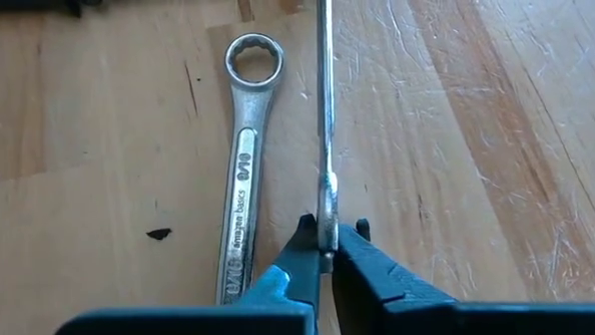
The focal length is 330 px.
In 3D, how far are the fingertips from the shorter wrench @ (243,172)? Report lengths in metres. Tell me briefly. About 0.036 meters straight-line.
